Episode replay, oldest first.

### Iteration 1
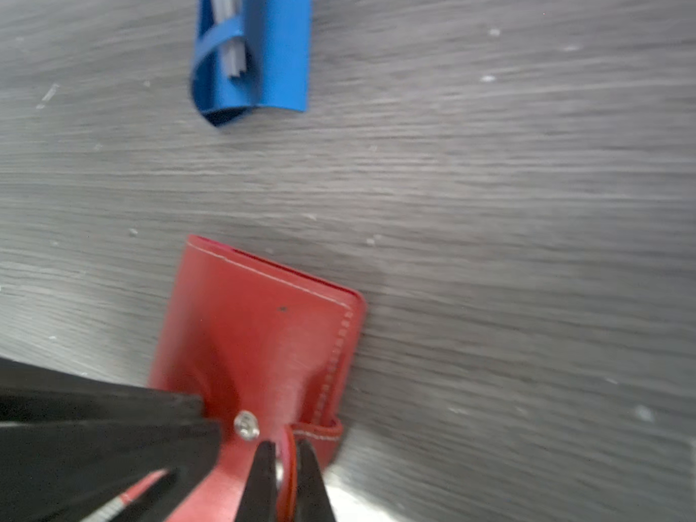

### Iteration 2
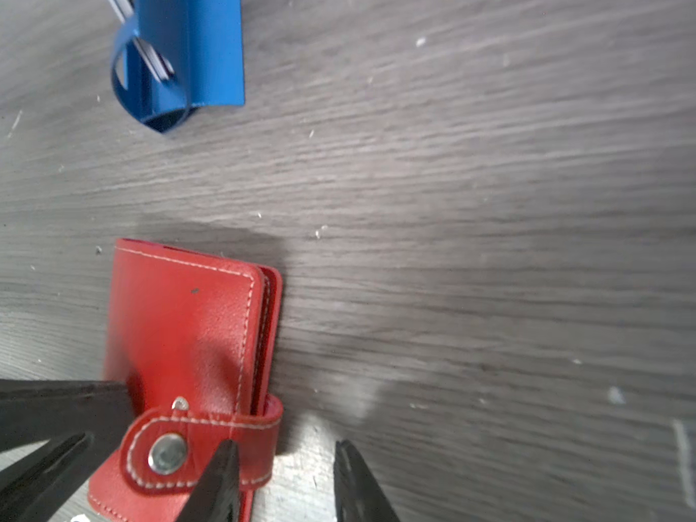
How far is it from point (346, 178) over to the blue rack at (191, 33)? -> About 7.9 centimetres apart.
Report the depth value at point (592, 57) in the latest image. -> Roughly 9.3 centimetres.
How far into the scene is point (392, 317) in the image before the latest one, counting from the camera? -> The depth is 12.0 centimetres.
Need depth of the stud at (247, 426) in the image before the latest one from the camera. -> 10.9 centimetres from the camera.
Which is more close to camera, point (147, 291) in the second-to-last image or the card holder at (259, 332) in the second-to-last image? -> The card holder at (259, 332) in the second-to-last image, I think.
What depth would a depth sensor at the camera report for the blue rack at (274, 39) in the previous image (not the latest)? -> It's roughly 12.8 centimetres from the lens.
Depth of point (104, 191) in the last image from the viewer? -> 14.8 centimetres, roughly.
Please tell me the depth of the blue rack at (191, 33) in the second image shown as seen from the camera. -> 11.8 centimetres or so.
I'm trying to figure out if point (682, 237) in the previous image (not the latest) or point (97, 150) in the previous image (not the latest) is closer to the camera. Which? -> Should be point (682, 237) in the previous image (not the latest).
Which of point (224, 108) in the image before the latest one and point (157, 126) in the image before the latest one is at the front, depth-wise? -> That's point (224, 108) in the image before the latest one.
